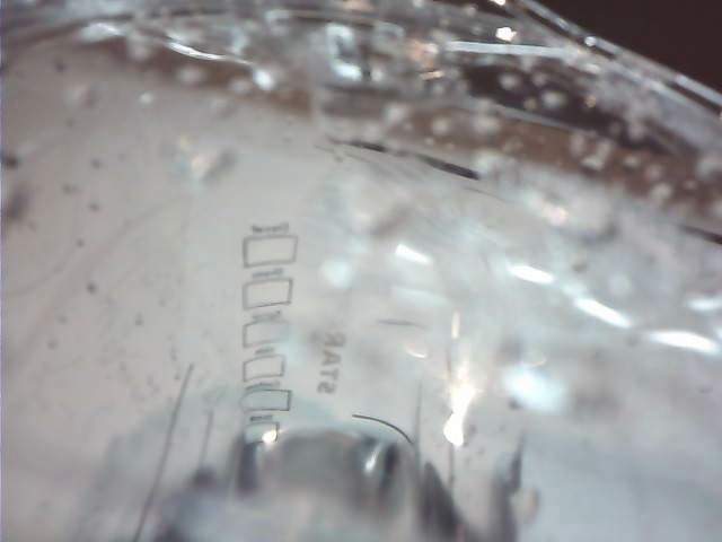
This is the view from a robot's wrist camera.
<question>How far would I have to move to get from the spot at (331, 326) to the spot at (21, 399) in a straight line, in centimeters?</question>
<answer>17.2 centimeters</answer>
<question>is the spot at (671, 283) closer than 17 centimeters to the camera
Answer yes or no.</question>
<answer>No</answer>
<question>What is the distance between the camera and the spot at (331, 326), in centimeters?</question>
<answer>33.4 centimeters</answer>
